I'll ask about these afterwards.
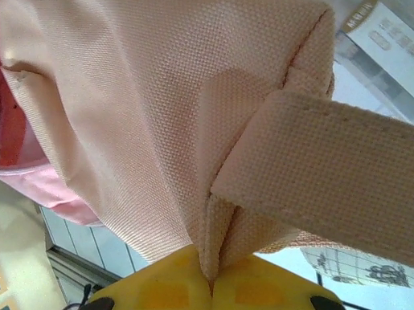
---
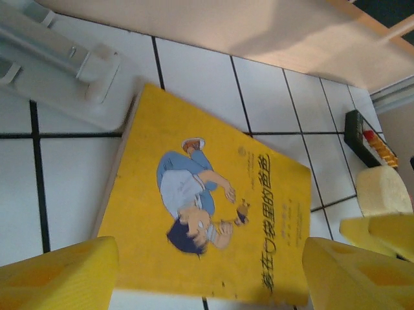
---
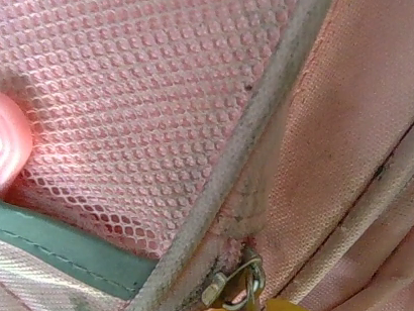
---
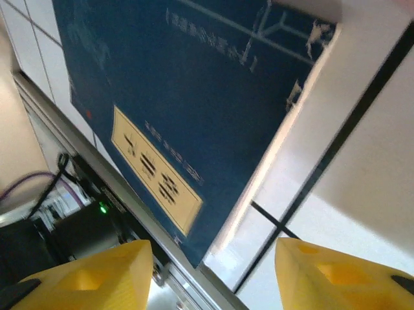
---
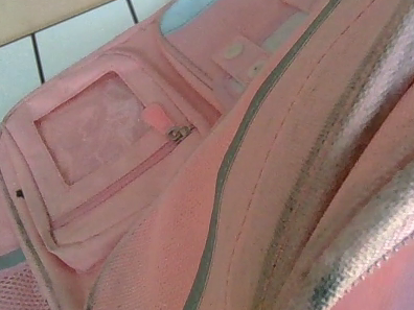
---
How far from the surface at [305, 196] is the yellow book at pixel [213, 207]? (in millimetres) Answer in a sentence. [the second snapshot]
It comes to 132mm.
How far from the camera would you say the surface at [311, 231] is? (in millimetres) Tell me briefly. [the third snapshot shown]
102mm from the camera.
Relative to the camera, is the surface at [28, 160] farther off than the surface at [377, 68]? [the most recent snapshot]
Yep.
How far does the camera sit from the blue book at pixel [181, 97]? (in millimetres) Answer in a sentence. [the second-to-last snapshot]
The depth is 124mm.
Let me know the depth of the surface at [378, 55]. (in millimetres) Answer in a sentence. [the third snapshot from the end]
It's 96mm away.
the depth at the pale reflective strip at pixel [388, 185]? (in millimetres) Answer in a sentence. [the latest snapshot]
The pale reflective strip at pixel [388, 185] sits about 56mm away.
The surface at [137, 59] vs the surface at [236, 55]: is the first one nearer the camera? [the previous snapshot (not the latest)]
Nope.
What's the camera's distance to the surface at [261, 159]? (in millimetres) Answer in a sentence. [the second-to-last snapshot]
The depth is 102mm.
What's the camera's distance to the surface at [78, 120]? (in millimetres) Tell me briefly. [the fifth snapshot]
Around 309mm.
